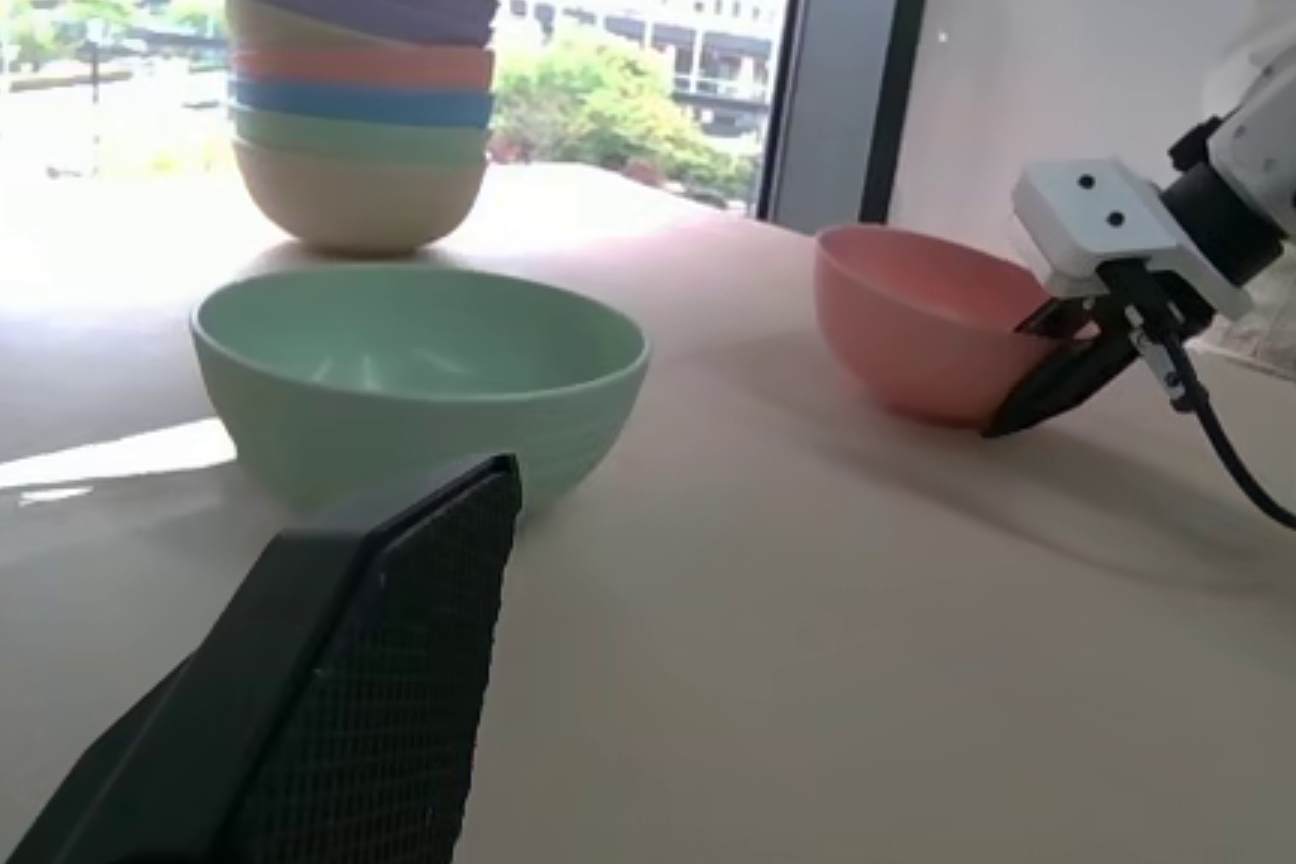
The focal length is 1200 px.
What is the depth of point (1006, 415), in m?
0.48
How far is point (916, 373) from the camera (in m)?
0.48
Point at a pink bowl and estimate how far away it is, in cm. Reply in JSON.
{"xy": [922, 313], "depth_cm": 46.4}
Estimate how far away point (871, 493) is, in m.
0.41
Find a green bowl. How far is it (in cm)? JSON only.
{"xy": [463, 352], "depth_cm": 42.0}
